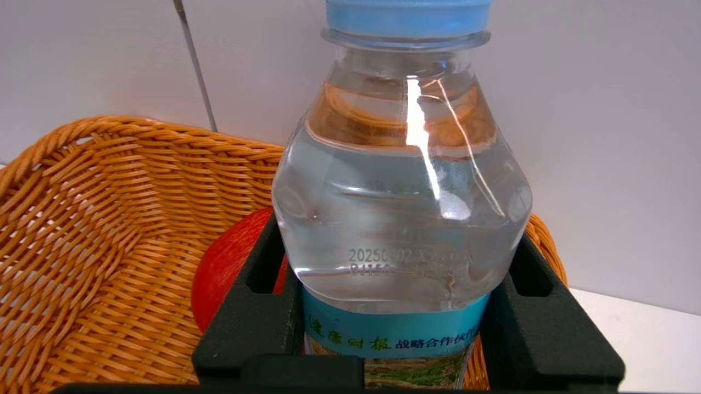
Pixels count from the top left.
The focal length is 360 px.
which one closer to camera, pixel (215,35) or pixel (602,297)? pixel (215,35)
From the camera's point of view, is pixel (324,40) or pixel (284,139) farther away? pixel (284,139)
If you measured from the camera, would pixel (223,35) or pixel (63,175) be closer? pixel (223,35)
Depth to pixel (578,158), please. I need it in meters. Leave out the unit. 0.189
